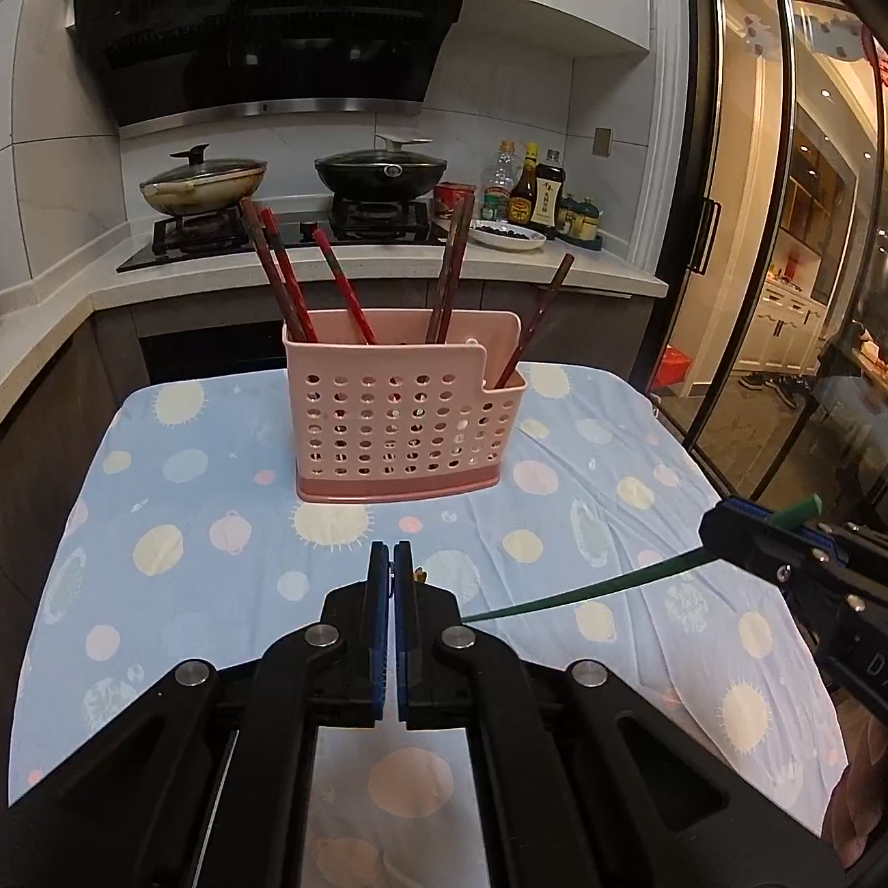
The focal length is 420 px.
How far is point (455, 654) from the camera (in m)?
0.073
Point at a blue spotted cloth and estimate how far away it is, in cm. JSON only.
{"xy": [190, 547], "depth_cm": 30.0}
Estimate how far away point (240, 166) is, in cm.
77.0
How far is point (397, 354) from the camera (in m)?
0.269
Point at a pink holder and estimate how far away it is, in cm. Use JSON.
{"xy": [388, 423], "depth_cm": 30.9}
